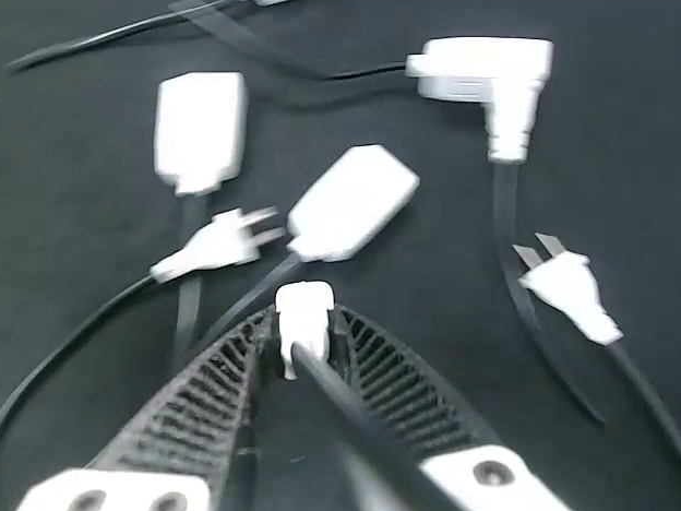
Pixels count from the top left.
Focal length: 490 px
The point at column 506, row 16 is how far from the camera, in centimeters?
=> 27.3 cm, roughly.
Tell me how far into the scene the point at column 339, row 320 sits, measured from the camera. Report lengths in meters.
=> Maybe 0.127 m.
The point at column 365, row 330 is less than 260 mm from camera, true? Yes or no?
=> yes
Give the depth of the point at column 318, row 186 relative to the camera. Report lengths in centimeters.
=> About 22.2 cm from the camera.
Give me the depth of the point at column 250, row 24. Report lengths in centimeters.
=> 26.9 cm, roughly.
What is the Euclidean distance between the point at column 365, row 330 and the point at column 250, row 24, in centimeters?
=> ~21.4 cm
